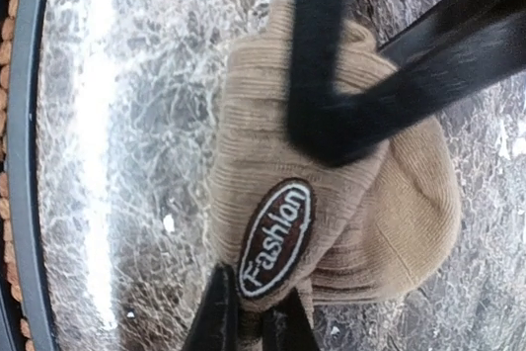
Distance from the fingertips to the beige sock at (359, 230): 3.6 cm.
